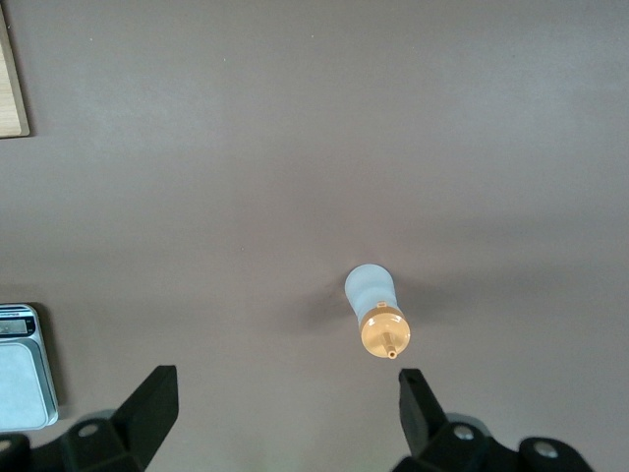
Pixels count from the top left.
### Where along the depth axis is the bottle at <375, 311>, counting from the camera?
about 417 mm

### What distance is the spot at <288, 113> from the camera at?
about 511 mm

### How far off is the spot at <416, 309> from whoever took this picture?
about 571 mm

